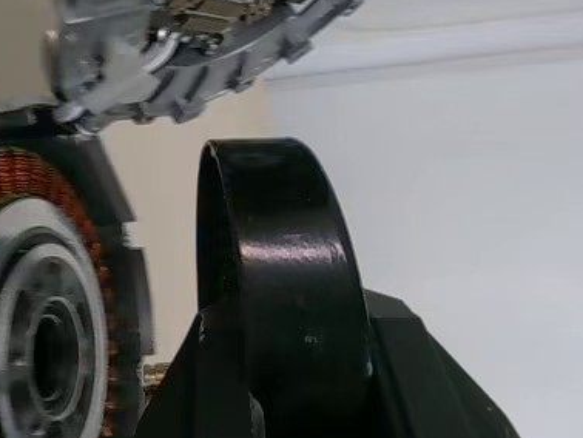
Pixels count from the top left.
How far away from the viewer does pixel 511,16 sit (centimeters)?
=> 86.4 centimeters
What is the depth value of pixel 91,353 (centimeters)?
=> 12.5 centimeters
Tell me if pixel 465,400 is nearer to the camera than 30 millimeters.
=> No
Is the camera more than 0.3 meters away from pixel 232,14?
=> No
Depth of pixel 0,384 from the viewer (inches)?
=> 3.5 inches
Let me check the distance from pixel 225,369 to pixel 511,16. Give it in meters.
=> 0.896 meters
